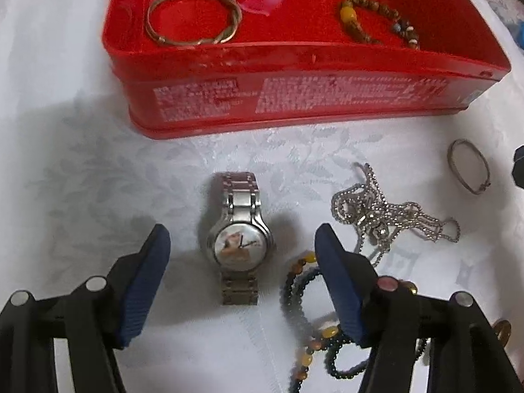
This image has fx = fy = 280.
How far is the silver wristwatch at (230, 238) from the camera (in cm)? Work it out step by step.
Actual size ≈ 3.0 cm
Edge pixels: (207, 238), (272, 238)
Size in pixels = 272 - 207 = 65 px
Distance = focal length · actual size / size in pixels = 280 · 3.0 / 65 = 12.9 cm
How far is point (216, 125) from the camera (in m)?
0.139
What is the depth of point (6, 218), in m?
0.118
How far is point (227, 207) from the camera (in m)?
0.126
